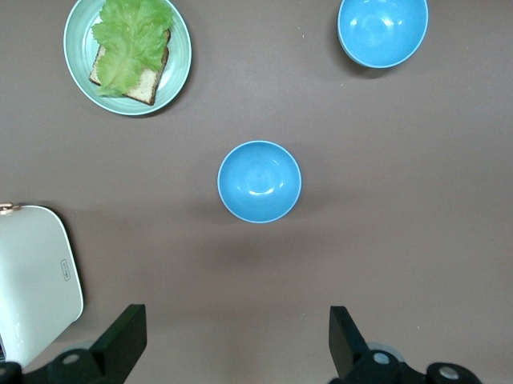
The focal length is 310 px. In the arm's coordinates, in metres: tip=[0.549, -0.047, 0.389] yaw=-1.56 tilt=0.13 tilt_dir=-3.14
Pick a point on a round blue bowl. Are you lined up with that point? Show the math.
Round blue bowl: at (260, 181)
Where the gripper would land: (253, 184)
Offset right in the picture ≈ 0.012 m
Offset up in the picture ≈ 0.005 m
Picture right, in the arm's axes = (cos(yaw), sin(yaw)) = (cos(-1.56), sin(-1.56)) = (0.011, -1.000)
Picture up, in the arm's axes = (-sin(yaw), cos(yaw)) = (1.000, 0.011)
Move = offset right × picture right + offset up × picture up = 0.012 × (0.011, -1.000) + 0.005 × (1.000, 0.011) = (0.005, -0.012) m
Goal = tip + move = (0.549, -0.047) + (0.005, -0.012) = (0.554, -0.059) m
Distance to move = √(0.005² + (-0.012)²) = 0.013 m
Lined up (within 0.02 m)? 0.013 < 0.02, so yes
